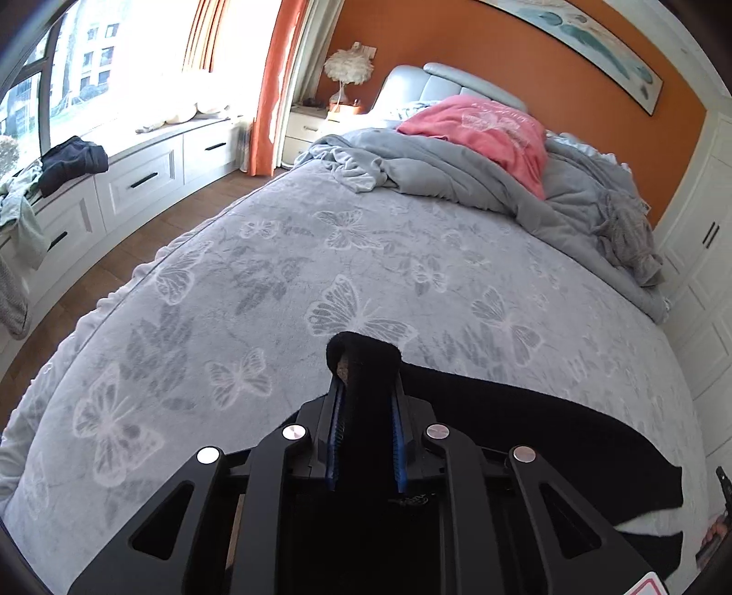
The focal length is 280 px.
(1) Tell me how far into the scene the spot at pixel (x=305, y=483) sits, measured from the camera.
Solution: 6.3 centimetres.
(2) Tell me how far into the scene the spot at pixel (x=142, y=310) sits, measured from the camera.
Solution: 25.1 centimetres.
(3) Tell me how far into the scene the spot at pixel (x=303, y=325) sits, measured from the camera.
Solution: 31.1 centimetres.
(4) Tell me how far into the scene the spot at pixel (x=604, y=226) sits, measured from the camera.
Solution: 89.5 centimetres.
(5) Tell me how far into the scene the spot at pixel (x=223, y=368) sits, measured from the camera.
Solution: 24.6 centimetres.
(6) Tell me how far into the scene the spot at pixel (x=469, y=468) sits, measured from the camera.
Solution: 6.1 centimetres.
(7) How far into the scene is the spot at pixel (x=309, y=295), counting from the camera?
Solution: 34.4 centimetres.
